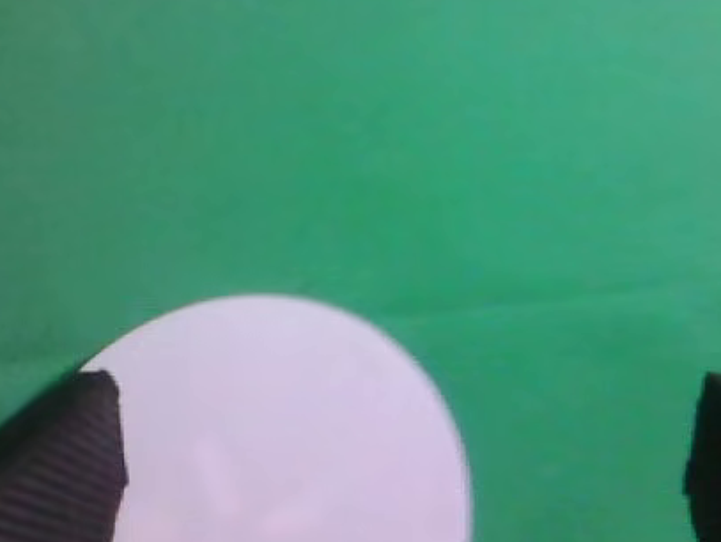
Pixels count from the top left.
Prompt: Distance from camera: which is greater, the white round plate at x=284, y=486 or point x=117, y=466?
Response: the white round plate at x=284, y=486

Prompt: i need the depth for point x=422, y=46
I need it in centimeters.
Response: 22.9 centimeters

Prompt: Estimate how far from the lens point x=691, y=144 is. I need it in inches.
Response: 9.1 inches

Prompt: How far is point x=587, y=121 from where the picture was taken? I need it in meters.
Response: 0.231 meters

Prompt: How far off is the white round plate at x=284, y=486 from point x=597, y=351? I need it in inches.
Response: 3.5 inches

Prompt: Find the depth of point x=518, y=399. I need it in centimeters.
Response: 23.2 centimeters

